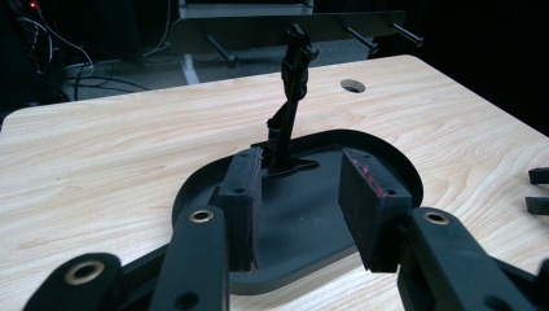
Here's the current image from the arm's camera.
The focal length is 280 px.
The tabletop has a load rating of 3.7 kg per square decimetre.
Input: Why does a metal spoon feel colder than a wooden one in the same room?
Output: Metal conducts heat away from your skin faster than wood does.
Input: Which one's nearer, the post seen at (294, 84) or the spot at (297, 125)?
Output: The post seen at (294, 84).
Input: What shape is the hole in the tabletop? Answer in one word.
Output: Round
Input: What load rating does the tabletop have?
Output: 3.7 kg per square decimetre
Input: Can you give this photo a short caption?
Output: A robot gripper reaches toward a slender black object standing upright in a dark tray.
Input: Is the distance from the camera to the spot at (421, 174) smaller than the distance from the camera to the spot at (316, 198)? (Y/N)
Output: N.
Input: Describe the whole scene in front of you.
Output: My two dark gripper fingers are open over a light wood-grain table, with a rounded black tray between and beyond them. A thin, dark, irregular object stands upright in the tray. Behind it are a dark board with pegs sticking out and some loose cables in the shadows.
